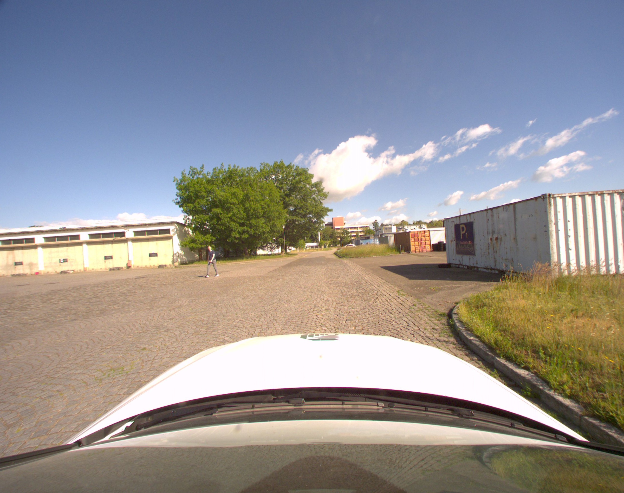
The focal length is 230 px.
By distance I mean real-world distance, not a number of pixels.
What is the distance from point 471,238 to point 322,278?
22.7 ft

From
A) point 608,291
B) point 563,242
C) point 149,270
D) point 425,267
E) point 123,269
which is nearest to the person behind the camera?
point 608,291

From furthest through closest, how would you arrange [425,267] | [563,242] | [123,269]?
[123,269]
[425,267]
[563,242]

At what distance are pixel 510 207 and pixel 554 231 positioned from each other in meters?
1.61

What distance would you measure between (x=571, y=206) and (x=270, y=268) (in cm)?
1694

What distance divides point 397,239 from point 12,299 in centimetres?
3336

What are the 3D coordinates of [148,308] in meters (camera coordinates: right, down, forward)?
(-4.82, 1.81, 6.70)

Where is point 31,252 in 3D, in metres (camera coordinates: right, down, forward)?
(-37.43, 0.90, 30.71)

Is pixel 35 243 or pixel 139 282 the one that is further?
pixel 35 243

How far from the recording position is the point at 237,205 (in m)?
32.1

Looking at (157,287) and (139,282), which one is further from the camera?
(139,282)

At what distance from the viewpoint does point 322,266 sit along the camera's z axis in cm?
1796

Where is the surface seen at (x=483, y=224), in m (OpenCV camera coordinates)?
(6.90, -0.82, 9.65)

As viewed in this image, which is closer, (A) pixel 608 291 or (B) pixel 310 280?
(A) pixel 608 291

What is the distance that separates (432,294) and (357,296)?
2.11 metres

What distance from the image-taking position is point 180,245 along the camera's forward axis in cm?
2834

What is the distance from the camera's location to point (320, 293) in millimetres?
7581

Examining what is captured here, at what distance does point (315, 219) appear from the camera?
159ft

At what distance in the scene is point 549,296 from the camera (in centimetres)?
446

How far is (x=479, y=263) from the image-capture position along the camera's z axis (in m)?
10.1

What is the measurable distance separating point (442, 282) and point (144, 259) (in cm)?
3458

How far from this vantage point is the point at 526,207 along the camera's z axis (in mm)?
7502

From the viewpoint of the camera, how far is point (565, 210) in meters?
6.81
